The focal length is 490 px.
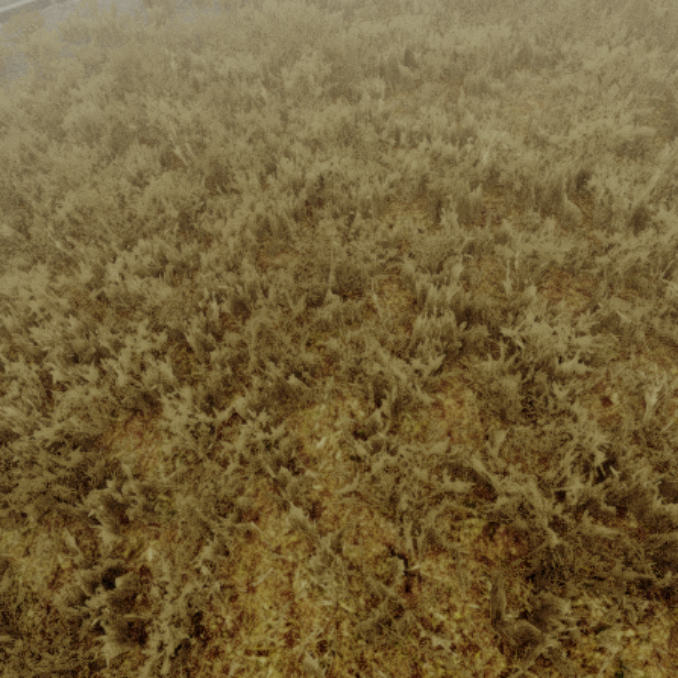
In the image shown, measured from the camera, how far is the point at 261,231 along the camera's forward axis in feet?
13.5

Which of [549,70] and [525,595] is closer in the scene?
[525,595]

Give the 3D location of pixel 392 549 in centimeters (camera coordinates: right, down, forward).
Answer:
(26, 112, 277)

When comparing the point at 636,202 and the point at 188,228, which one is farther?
the point at 188,228

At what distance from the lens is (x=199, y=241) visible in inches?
167

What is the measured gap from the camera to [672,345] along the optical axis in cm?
328

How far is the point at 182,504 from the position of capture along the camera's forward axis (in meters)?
2.54

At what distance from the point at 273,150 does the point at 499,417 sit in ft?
10.3

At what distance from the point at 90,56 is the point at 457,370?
622 centimetres

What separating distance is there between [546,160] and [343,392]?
2.56m

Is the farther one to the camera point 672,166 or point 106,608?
point 672,166

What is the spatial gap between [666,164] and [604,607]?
3004mm

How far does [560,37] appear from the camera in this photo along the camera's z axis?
517 centimetres

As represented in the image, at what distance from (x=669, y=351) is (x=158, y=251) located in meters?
3.68

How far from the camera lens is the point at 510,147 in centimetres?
416

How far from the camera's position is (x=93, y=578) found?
2578 mm

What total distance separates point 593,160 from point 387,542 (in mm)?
3323

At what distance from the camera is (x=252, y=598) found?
2667mm

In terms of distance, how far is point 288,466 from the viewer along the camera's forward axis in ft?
10.0

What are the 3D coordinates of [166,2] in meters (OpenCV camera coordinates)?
(-2.69, -5.24, 6.84)

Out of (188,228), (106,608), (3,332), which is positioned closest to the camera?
(106,608)

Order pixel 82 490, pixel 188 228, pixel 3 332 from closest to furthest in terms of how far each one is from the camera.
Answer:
pixel 82 490 → pixel 3 332 → pixel 188 228

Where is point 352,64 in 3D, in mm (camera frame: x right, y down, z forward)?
(135, -3026, 5142)
